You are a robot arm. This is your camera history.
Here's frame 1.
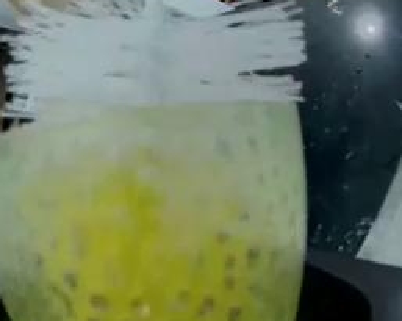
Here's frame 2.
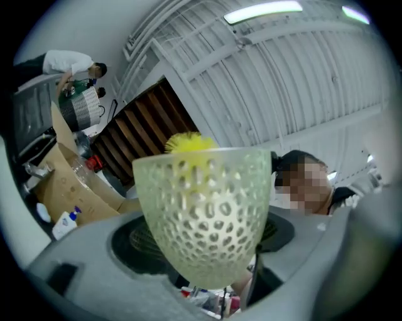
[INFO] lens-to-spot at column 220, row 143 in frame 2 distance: 69 inches
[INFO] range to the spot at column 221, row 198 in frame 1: 2 inches
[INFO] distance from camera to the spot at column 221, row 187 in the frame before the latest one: 2 inches
